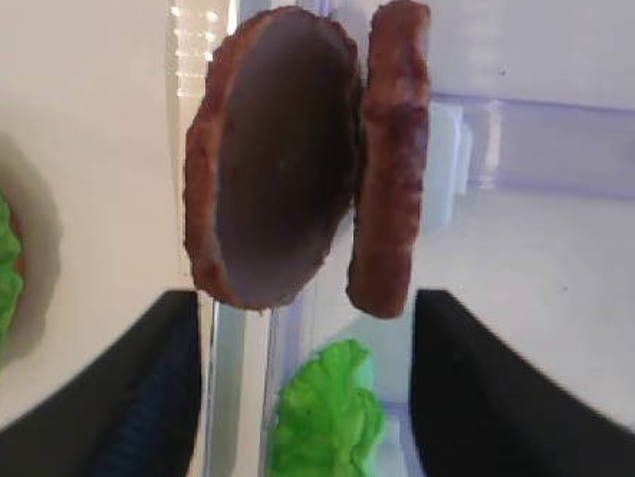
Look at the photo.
What's the z-distance of the point at (552,55) from the camera? No need to be exact. -> 25 cm
Measure the straight-line distance from the point at (197,30) to the point at (552,55). No need to be exact. -> 13 cm
Which sits in front relative to the camera, the point at (300,30) or the point at (520,190)? -> the point at (300,30)
